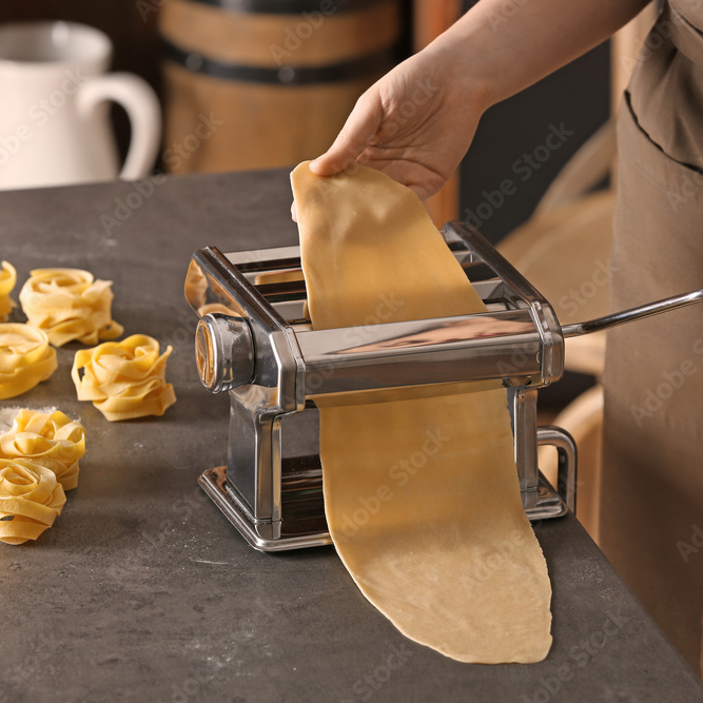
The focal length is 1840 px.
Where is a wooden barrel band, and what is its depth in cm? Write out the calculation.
Position in the image: (284, 71)
Opposite edges: (166, 56), (393, 64)
Apparent size = sqrt((393 - 166)^2 + (64 - 56)^2) = 227 px
Physical size ≈ 25.4 cm
Depth = focal length * physical size / apparent size = 1840 * 25.4 / 227 = 205.9 cm
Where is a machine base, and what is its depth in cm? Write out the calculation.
Position in the image: (320, 539)
Opposite edges: (222, 513), (567, 510)
Apparent size = sqrt((567 - 222)^2 + (513 - 510)^2) = 345 px
Physical size ≈ 19.1 cm
Depth = focal length * physical size / apparent size = 1840 * 19.1 / 345 = 101.9 cm
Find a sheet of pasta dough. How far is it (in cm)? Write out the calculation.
Position in the image: (418, 446)
Opposite edges: (343, 176), (482, 661)
Apparent size = sqrt((482 - 343)^2 + (661 - 176)^2) = 505 px
Physical size ≈ 28.1 cm
Depth = focal length * physical size / apparent size = 1840 * 28.1 / 505 = 102.4 cm
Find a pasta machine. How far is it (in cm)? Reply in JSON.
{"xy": [367, 362], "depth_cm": 97.8}
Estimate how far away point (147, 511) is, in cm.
103.4
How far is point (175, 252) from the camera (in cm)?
131.8
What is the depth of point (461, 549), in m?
1.01
